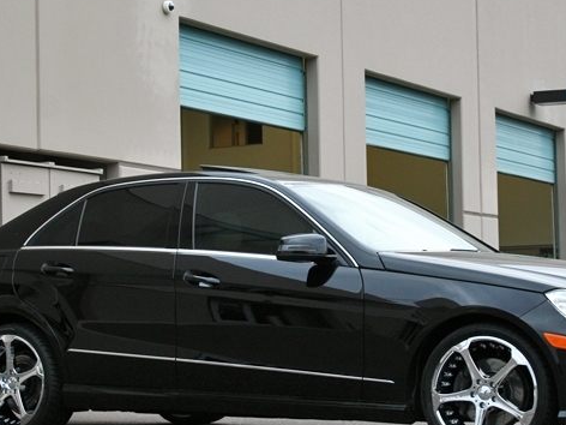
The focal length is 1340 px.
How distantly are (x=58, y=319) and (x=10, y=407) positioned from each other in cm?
60

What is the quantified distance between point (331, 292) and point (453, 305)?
691 millimetres

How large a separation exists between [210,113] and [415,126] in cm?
515

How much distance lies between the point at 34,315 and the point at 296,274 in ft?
5.63

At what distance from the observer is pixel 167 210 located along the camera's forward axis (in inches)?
301

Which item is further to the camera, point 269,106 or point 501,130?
point 501,130

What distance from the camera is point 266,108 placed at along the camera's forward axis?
56.3 feet

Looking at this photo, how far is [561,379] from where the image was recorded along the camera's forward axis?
245 inches

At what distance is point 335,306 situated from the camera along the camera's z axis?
6.85 meters

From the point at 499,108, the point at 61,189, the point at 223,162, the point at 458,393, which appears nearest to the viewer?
the point at 458,393

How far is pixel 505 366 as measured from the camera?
6.34 m

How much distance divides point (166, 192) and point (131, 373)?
3.47ft

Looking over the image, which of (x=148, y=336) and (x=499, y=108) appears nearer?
(x=148, y=336)

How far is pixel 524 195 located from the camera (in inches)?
989

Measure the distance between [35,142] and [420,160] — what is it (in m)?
8.91

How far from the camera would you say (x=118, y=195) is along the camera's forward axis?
7.93 meters

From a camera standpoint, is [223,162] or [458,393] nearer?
[458,393]

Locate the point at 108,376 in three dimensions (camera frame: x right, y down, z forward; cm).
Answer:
(-98, 92, 753)

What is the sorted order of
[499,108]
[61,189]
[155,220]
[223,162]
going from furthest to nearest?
1. [499,108]
2. [223,162]
3. [61,189]
4. [155,220]

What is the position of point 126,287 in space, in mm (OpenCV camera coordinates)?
(-875, 420, 7533)

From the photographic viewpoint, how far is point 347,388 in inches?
268

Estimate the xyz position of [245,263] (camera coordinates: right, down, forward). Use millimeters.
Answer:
(-201, 271, 7152)

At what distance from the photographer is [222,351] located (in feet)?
23.4
